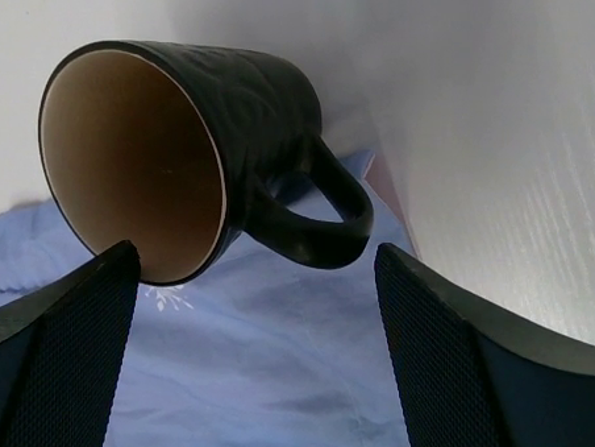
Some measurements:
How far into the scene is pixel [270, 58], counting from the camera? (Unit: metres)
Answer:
0.174 metres
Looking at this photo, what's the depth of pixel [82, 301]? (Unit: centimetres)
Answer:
10.2 centimetres
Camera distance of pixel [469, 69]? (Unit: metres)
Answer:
0.161 metres
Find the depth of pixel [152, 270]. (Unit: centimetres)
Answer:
14.2 centimetres
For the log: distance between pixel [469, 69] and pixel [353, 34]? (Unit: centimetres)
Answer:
4.0 centimetres
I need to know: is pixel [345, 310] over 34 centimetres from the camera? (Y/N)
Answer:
N
